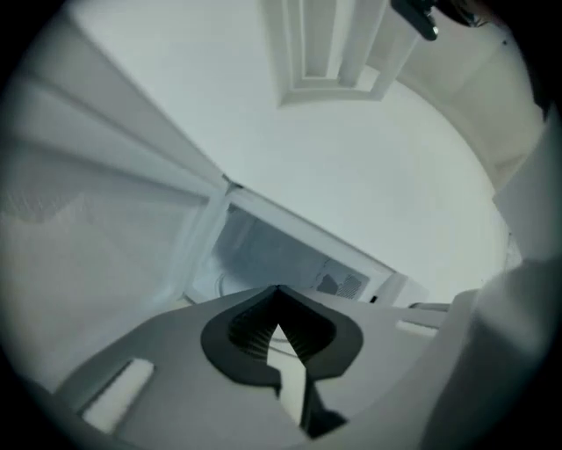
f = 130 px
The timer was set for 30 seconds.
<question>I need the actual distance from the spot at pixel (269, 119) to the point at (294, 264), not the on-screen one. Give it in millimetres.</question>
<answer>718</answer>
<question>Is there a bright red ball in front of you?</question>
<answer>No, there is no bright red ball in view.</answer>
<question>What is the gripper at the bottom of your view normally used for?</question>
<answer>It is normally used for grasping and holding objects.</answer>
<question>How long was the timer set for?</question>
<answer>The timer was set for 30 seconds.</answer>
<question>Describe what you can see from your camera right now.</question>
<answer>I see a mostly white and pale grey scene through a round, wide-angle view with dark corners. A black-edged gripper is at the bottom, and beyond it are pale flat panels around a greyer, roughly rectangular recessed area. A white panelled shape, perhaps a door or cabinet front, is near the top.</answer>
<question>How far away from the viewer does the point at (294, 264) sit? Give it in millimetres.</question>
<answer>447</answer>
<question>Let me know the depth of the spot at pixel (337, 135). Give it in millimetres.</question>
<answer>562</answer>
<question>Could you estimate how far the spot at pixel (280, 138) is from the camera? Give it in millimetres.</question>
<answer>585</answer>
